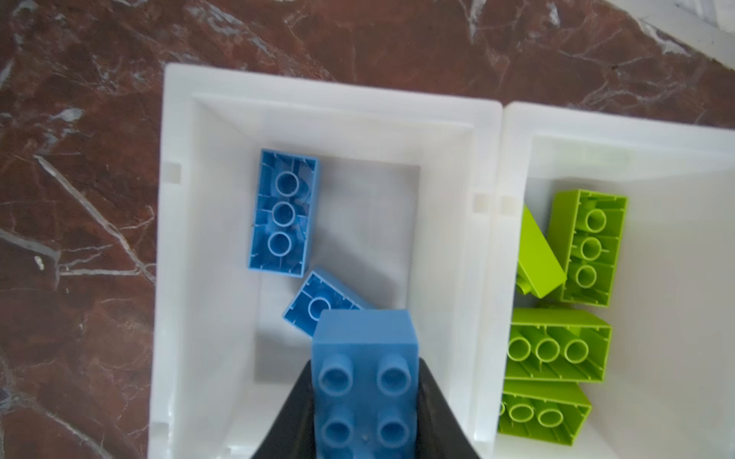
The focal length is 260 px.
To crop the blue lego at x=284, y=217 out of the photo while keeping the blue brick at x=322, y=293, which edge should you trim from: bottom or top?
top

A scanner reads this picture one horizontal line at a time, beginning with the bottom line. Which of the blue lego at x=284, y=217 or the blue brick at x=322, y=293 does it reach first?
the blue brick

